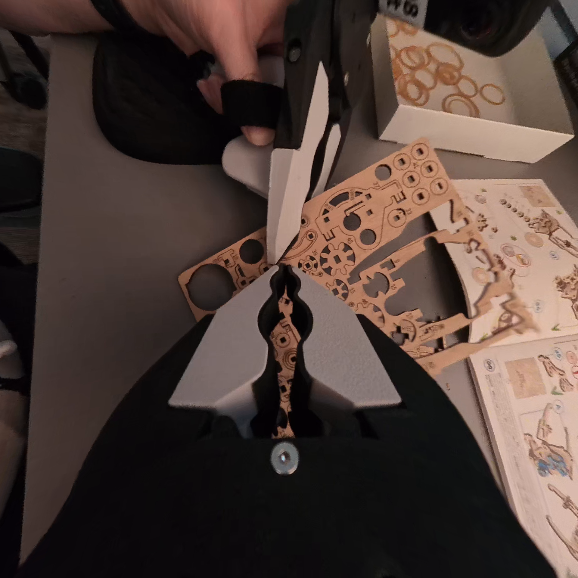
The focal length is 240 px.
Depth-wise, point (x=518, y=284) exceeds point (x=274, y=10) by six centimetres.
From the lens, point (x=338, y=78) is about fourteen centimetres away.
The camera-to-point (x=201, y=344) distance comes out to eight centimetres.
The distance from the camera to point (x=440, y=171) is fifteen centimetres.
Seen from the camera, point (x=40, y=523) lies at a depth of twelve centimetres.
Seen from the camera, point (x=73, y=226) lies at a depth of sixteen centimetres.
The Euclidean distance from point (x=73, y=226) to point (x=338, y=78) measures nineteen centimetres.
